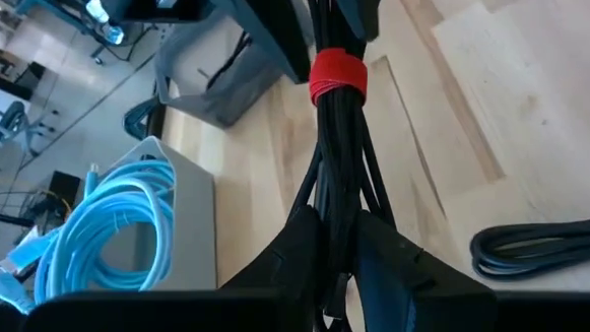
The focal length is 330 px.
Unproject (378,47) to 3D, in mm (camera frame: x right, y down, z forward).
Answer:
(82, -117, 322)

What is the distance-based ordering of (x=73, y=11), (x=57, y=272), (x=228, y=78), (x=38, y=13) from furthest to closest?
(x=38, y=13) > (x=73, y=11) > (x=228, y=78) > (x=57, y=272)

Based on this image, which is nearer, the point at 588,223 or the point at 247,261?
the point at 588,223

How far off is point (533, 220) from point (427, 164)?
0.077 meters

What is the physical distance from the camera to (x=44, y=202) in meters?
2.726

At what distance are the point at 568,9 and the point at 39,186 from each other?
140.29 inches

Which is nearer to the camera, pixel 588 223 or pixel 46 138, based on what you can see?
pixel 588 223

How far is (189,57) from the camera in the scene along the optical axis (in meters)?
0.477

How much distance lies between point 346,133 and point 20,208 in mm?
3701

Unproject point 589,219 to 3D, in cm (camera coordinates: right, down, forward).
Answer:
(15.4, 2.8, 16.5)

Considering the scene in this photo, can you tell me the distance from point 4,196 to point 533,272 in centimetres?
410.3

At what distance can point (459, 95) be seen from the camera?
24.9cm

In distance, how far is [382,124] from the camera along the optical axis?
0.283 metres

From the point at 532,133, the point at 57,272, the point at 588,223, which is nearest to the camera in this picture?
the point at 588,223

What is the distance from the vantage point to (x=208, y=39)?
0.507 meters

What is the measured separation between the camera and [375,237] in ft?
0.269

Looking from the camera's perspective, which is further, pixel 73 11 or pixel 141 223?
pixel 73 11

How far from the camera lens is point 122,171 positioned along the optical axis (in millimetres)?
376

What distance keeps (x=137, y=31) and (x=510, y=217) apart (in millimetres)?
4043

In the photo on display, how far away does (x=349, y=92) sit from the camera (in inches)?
4.47

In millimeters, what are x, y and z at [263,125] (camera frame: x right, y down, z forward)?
(-36, -47, 384)

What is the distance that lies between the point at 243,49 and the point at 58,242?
0.288 m

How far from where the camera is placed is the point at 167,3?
0.184m
